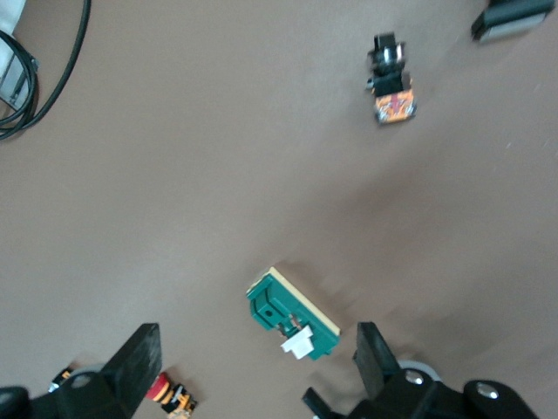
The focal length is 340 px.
Relative to the jaws, the side-to-side position of the switch at (x=291, y=317) is 1.0 inches to the right.
Moving straight along its axis, the tool tip reaches the level of the switch at (x=291, y=317) after 8.5 inches.
